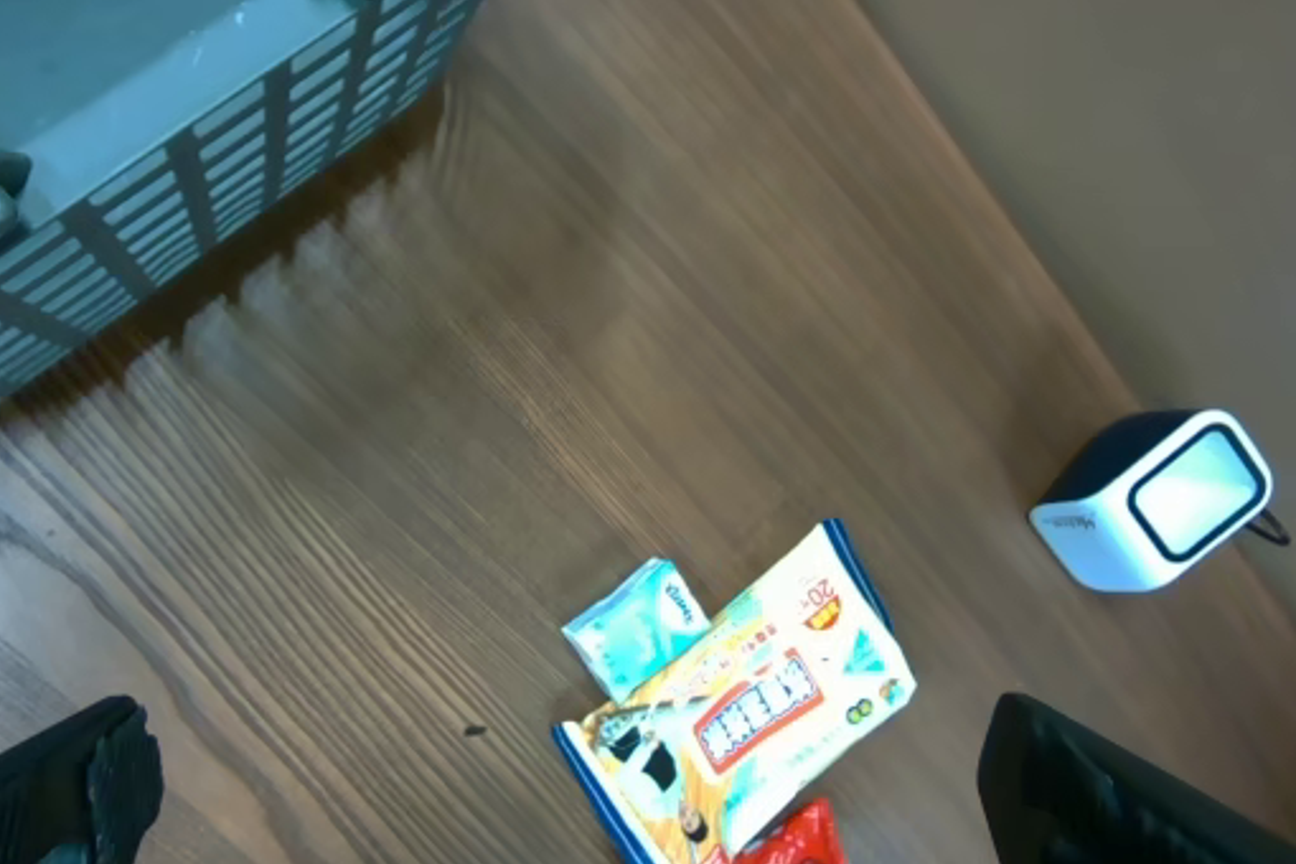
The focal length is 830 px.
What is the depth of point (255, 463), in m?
0.447
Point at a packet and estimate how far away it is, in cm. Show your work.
Position in the image: (697, 756)
Edges: (607, 830), (886, 616)
Apparent size = √((886 - 607)² + (830 - 616)²) = 352 px
Actual size ≈ 21.6 cm
Depth = focal length · actual size / apparent size = 830 · 21.6 / 352 = 50.9 cm
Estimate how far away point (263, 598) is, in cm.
44.5
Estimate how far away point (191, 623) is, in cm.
43.4
